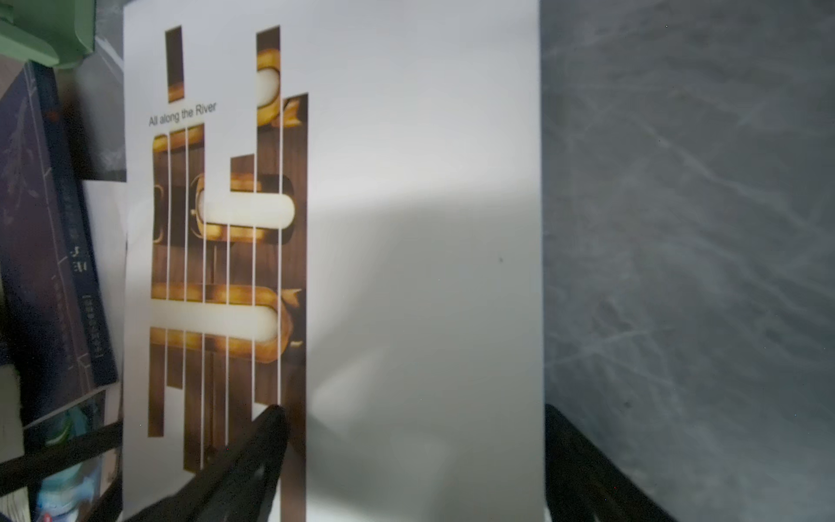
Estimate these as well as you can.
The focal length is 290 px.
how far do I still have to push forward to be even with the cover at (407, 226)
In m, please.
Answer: 0.020 m
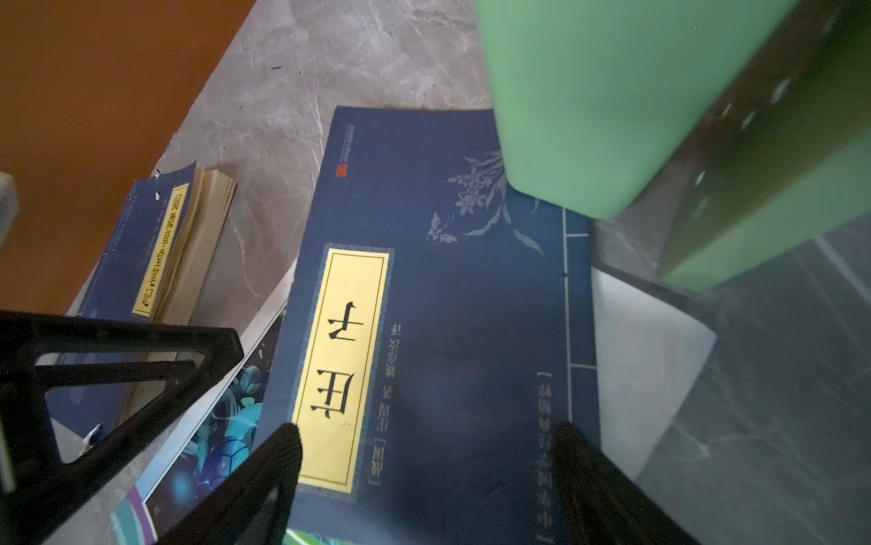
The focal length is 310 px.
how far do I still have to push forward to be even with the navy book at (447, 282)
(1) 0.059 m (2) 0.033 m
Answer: 1
